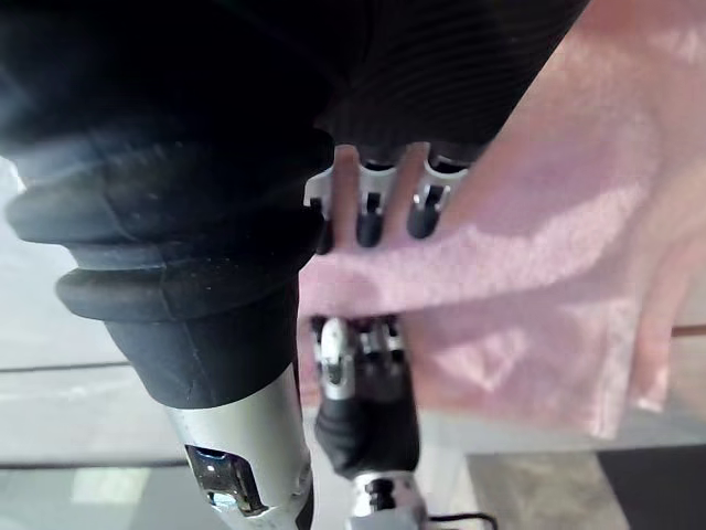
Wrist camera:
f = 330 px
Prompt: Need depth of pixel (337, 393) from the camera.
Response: 25.3 cm

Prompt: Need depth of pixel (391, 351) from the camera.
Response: 26.7 cm

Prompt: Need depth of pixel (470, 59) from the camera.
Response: 6.1 cm

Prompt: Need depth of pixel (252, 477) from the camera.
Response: 8.8 cm

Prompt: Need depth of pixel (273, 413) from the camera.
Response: 8.2 cm

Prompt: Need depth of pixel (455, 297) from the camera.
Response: 24.3 cm

